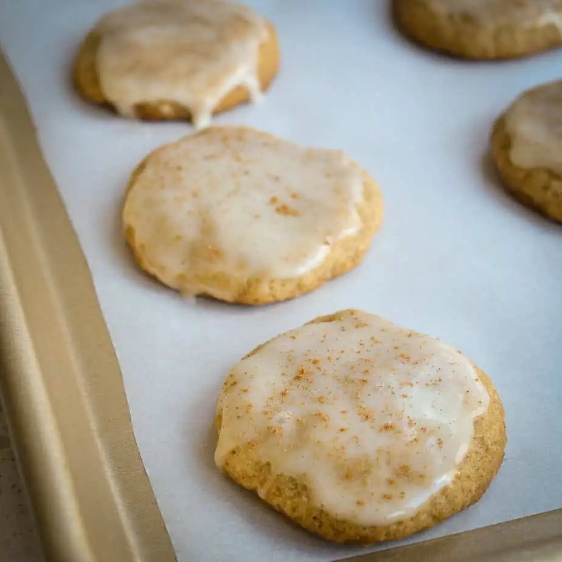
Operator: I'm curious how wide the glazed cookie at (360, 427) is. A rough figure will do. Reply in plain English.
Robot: 72 mm, roughly.
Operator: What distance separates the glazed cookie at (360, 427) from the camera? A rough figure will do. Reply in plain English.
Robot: It's 279 mm away.
